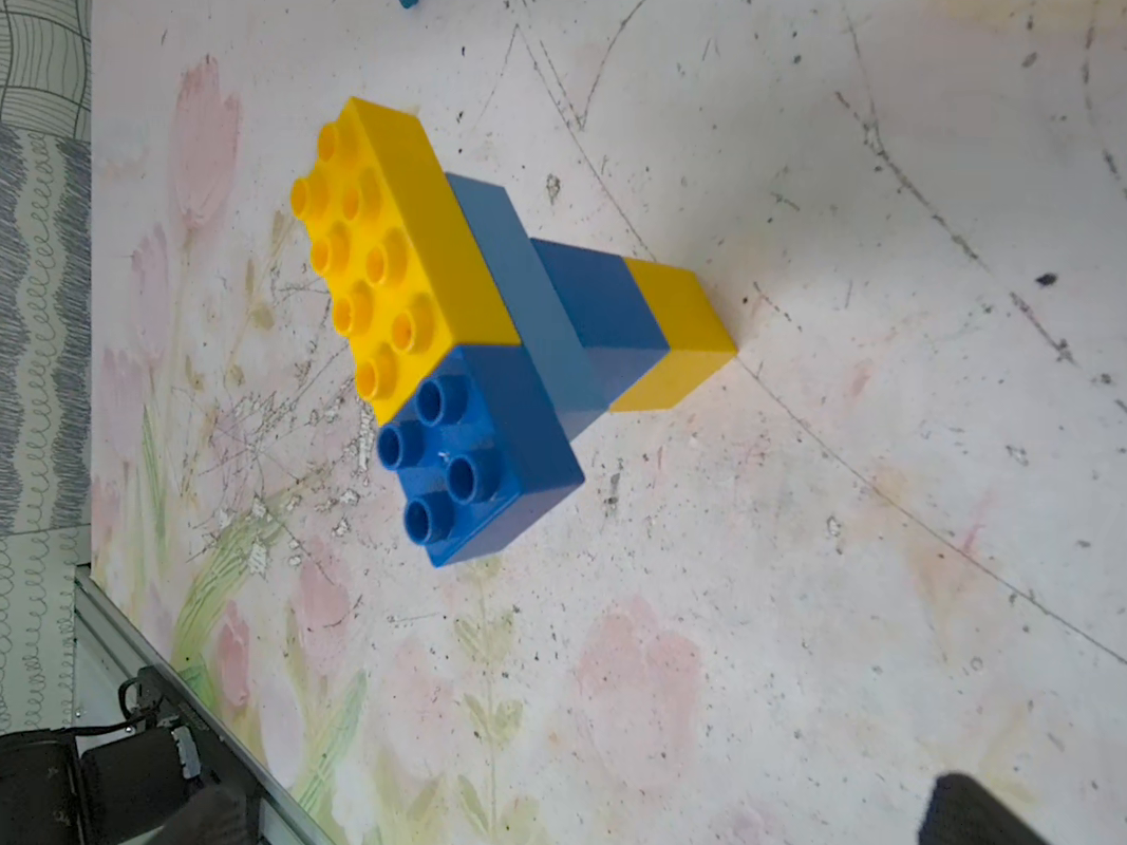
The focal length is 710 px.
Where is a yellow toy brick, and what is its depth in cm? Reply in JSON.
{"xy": [398, 262], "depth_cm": 14.7}
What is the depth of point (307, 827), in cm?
42.3
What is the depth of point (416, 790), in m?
0.350
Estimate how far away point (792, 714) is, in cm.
21.9
